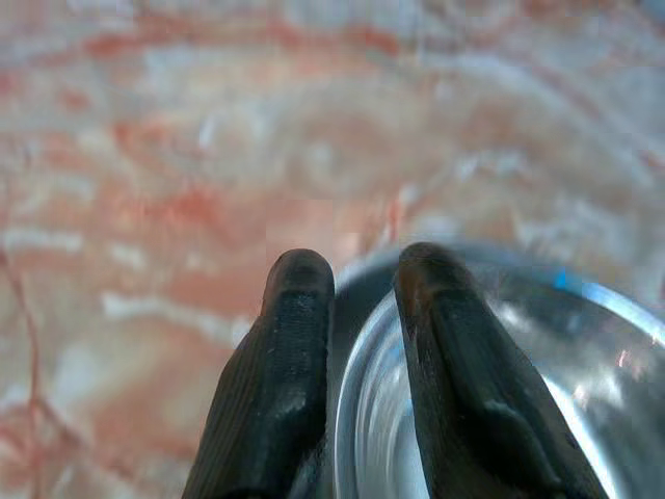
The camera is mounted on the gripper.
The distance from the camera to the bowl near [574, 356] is 0.165 m.
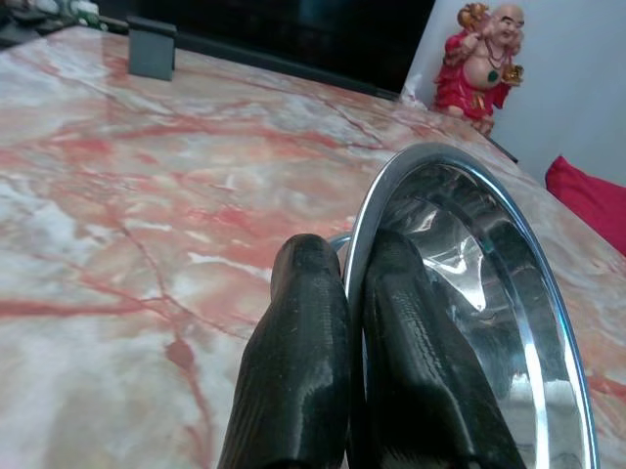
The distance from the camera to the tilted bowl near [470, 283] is 0.178 m.
